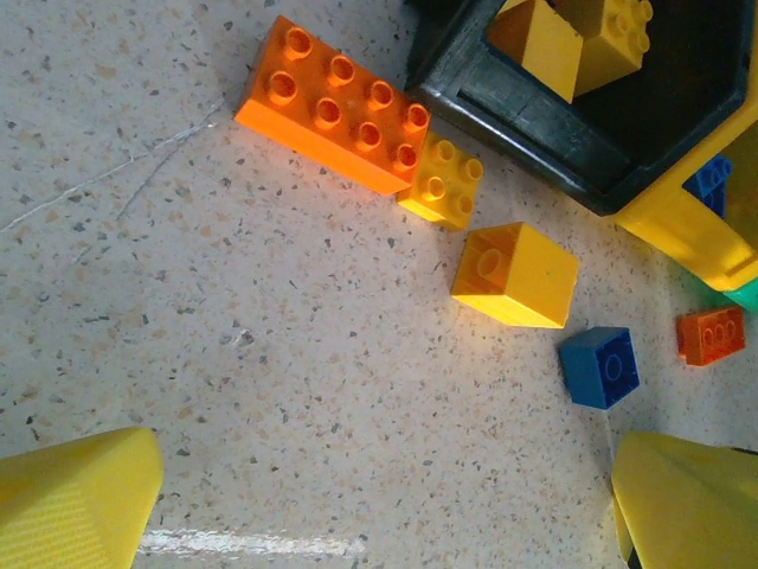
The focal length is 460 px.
**After a quarter turn clockwise of the image, which of the yellow cube @ (516, 277) or the orange brick @ (314, 101) lies closer to the left edge?
(A) the orange brick
(B) the yellow cube**
B

**To place a cup beside the yellow cube @ (516, 277) on the side away from the orange brick @ (314, 101), should it go right or left of the yellow cube @ (516, 277) in the image?
(A) right
(B) left**
A

**If I poke the right side of the yellow cube @ (516, 277), as seen in the image, does it move closer to the orange brick @ (314, 101)?
(A) no
(B) yes**
B

**In a camera coordinate system whose z axis points into the scene, would the orange brick @ (314, 101) sit at a lower z than the blue brick @ (598, 362)?
(A) no
(B) yes**
B

